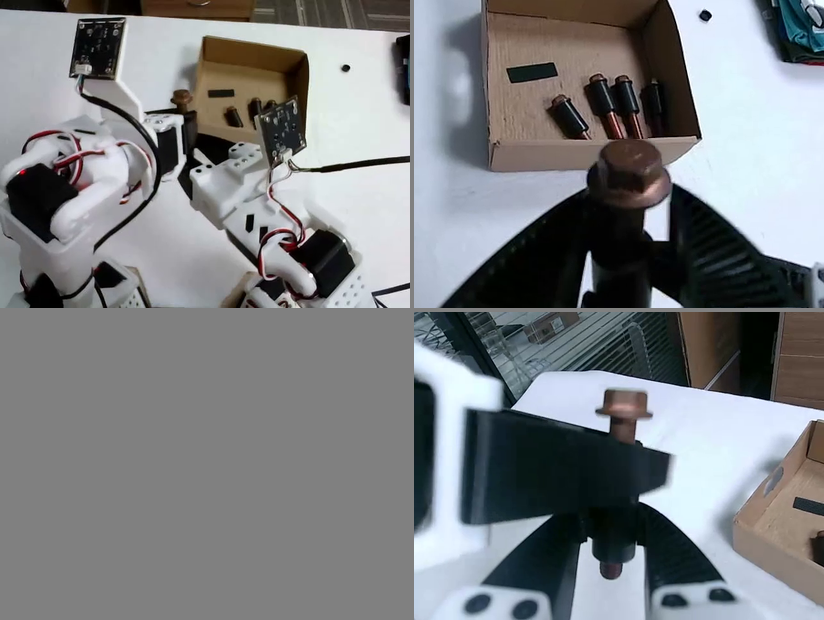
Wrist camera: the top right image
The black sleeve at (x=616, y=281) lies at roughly 12.5 cm from the camera.
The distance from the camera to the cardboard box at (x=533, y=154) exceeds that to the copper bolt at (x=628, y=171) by 24.5 cm.
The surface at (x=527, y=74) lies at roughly 43.8 cm from the camera.
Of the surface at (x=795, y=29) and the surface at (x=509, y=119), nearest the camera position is the surface at (x=509, y=119).
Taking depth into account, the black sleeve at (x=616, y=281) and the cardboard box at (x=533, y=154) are 24.2 cm apart.
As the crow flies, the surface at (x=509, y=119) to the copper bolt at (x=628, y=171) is 32.5 cm.
